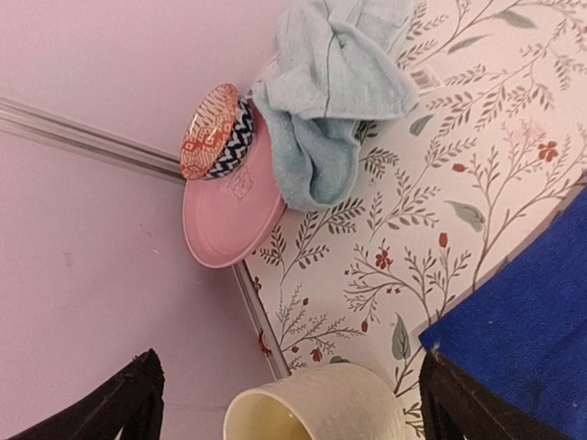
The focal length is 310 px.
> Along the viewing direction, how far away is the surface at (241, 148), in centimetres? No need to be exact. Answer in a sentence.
The surface at (241, 148) is at a depth of 31 cm.
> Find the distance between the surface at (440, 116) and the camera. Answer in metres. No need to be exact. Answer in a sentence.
Along the camera's viewing axis, the surface at (440, 116) is 0.21 m out.
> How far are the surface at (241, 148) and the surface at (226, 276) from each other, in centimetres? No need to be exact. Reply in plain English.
Straight-line distance, the surface at (241, 148) to the surface at (226, 276): 17 cm.
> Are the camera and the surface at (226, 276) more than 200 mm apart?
Yes.
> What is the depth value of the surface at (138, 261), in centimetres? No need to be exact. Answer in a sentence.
The surface at (138, 261) is at a depth of 32 cm.
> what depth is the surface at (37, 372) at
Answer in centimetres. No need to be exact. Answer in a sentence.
Looking through the camera, the surface at (37, 372) is about 17 cm away.
